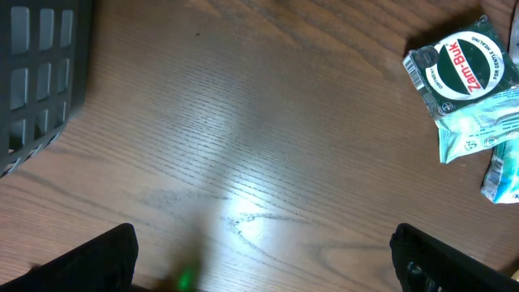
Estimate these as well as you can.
1. Is the teal packet near (x=499, y=189) to the gripper's left or to its right?
right
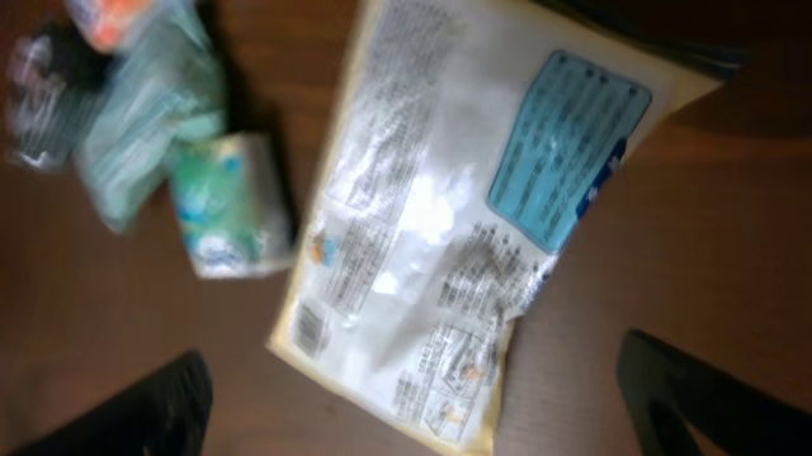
2. Is the teal packet near (x=223, y=179) to the gripper's left or to its right?
left
